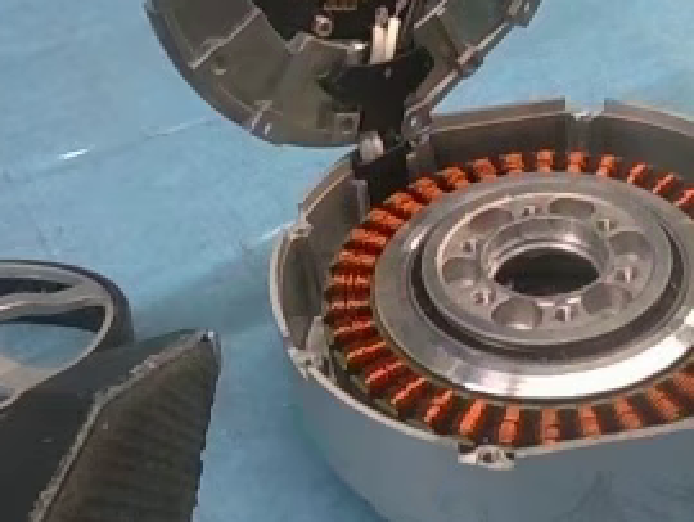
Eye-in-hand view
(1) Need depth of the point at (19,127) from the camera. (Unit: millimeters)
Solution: Roughly 300mm from the viewpoint.
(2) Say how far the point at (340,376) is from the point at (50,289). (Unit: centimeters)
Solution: ~7.7cm
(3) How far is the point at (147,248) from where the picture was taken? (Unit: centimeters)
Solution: That's 24.4cm.
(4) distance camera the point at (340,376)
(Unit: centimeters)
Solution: Depth: 17.0cm.
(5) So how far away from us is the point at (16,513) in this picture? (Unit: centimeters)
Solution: Approximately 7.1cm.
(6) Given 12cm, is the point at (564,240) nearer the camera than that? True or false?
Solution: false
